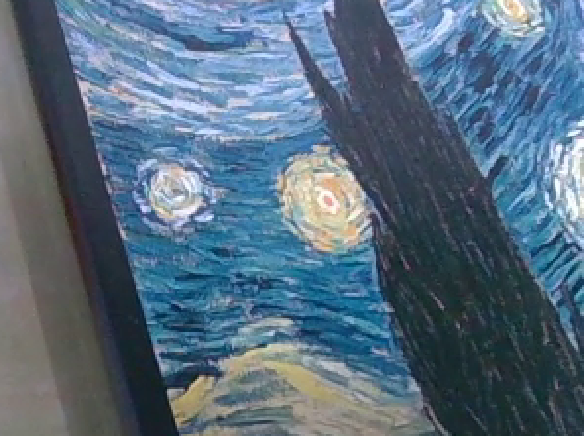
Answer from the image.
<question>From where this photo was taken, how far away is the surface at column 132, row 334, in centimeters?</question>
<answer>Roughly 8.8 centimeters.</answer>
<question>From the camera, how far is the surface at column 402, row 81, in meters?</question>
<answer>Roughly 0.118 meters.</answer>
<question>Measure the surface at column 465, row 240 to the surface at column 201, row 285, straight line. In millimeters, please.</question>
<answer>Roughly 39 millimeters.</answer>
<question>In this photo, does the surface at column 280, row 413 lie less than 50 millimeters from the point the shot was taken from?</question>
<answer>No.</answer>
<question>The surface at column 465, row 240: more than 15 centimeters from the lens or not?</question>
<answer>No.</answer>
